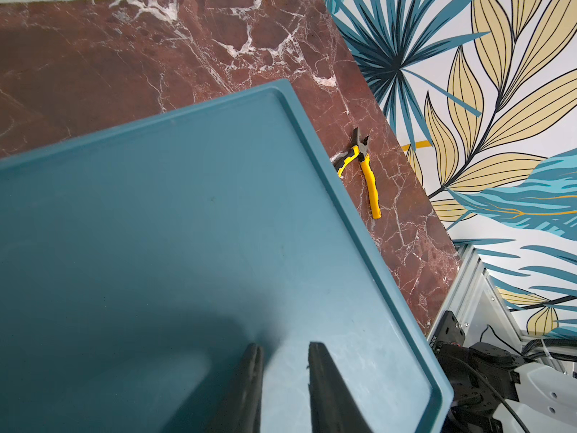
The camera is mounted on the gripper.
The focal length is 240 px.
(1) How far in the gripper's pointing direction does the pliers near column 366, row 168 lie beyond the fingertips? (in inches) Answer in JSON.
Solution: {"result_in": 16.2}
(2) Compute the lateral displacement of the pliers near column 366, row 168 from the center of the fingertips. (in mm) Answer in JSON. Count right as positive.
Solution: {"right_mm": 165}
